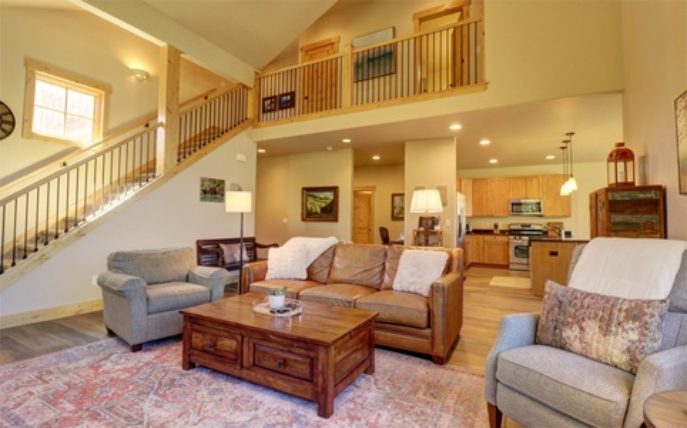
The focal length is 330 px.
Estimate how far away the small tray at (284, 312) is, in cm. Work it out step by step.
Edges: (252, 309), (302, 307)
Real size ≈ 38.3 cm
Size in pixels = sqrt((302 - 252)^2 + (309 - 307)^2) = 50 px
Distance from the camera = focal length * real size / size in pixels = 330 * 38.3 / 50 = 252.8 cm
